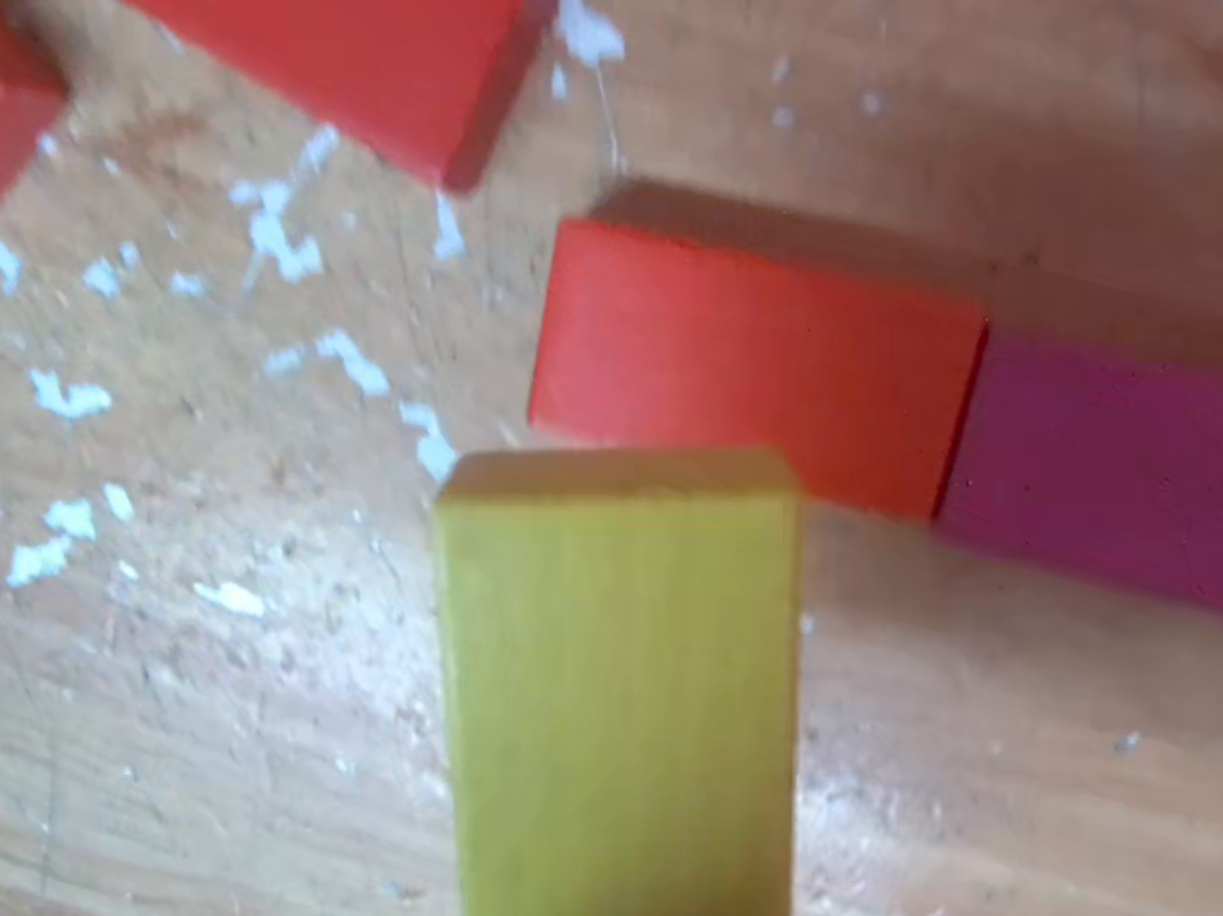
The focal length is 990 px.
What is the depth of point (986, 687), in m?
0.155
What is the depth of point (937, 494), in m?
0.137
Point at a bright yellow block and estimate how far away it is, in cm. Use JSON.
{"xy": [621, 566], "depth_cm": 7.6}
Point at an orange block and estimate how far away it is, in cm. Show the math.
Pixel: (699, 345)
Opposite edges: (542, 322), (961, 415)
Apparent size = sqrt((961 - 542)**2 + (415 - 322)**2) = 429 px
Actual size ~ 5.8 cm
Distance = focal length * actual size / apparent size = 990 * 5.8 / 429 = 13.4 cm
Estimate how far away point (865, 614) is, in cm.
15.5
